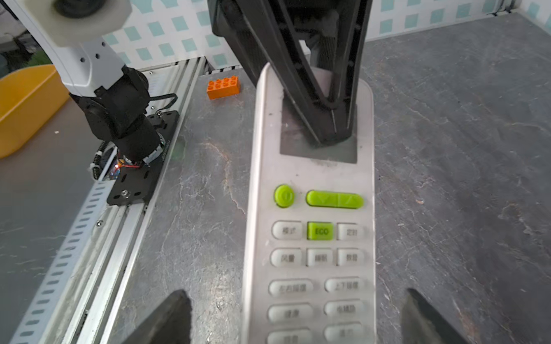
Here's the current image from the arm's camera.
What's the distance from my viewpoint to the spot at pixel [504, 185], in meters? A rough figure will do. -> 0.32 metres
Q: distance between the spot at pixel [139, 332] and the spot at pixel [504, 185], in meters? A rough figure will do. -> 0.39 metres
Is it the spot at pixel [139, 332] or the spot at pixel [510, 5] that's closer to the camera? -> the spot at pixel [139, 332]
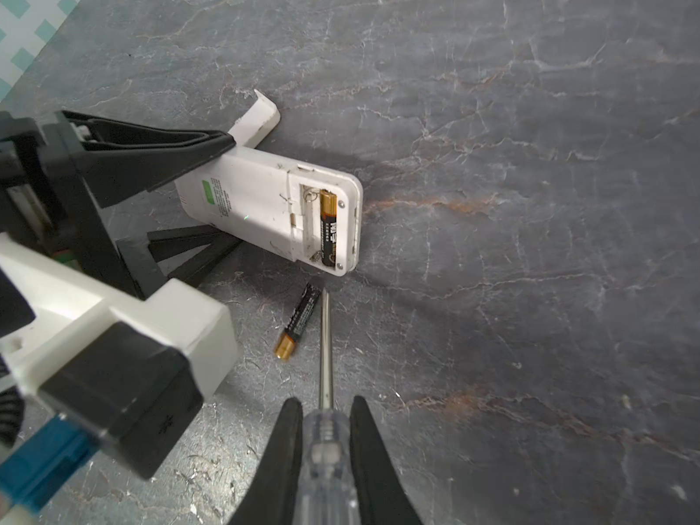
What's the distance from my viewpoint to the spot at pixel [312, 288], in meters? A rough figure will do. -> 0.18 metres
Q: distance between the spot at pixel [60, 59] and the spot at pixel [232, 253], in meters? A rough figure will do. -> 0.45 metres
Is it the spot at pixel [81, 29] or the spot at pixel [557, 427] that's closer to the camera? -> the spot at pixel [557, 427]
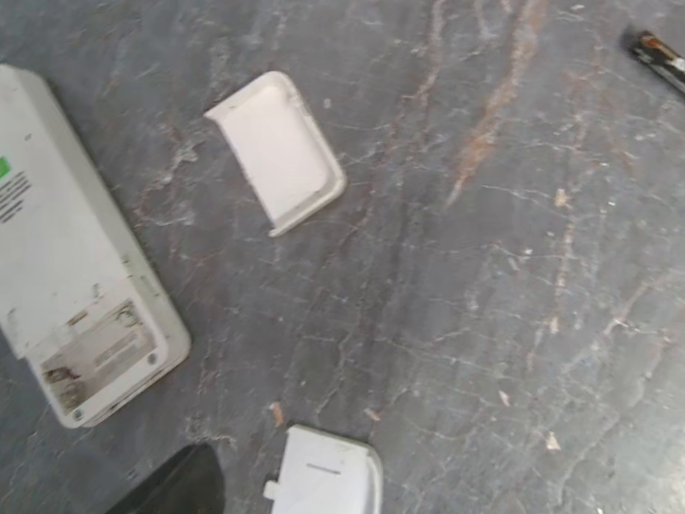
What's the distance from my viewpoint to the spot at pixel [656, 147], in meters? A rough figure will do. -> 0.17 metres
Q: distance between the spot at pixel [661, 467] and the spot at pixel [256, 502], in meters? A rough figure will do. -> 0.16 metres
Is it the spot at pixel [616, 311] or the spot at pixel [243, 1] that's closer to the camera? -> the spot at pixel [616, 311]
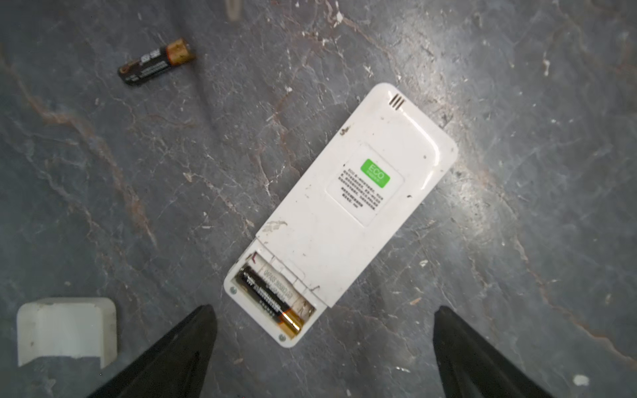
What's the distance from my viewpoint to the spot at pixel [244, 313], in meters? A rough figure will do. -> 0.14 metres
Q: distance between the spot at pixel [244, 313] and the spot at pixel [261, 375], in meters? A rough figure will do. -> 0.04 metres
